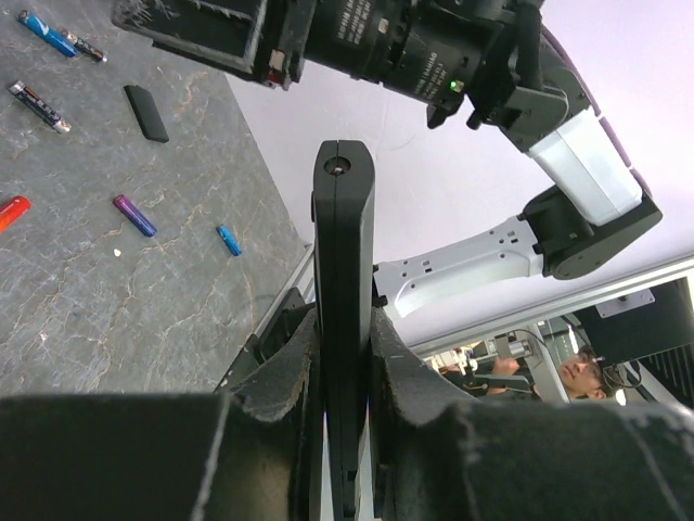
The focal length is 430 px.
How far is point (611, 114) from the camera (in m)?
0.744
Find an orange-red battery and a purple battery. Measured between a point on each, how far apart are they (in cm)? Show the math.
Orange-red battery: at (17, 205), depth ≈ 25.8 cm
Purple battery: at (121, 201), depth ≈ 35.4 cm
Offset in the image plane ≈ 2.0 cm
Depth offset = 35.4 - 25.8 = 9.6 cm
Straight-line distance = sqrt(offset in the image plane^2 + depth offset^2) = sqrt(2.0^2 + 9.6^2) = 9.8 cm
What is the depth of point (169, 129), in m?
0.483
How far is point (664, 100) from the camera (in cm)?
72.9
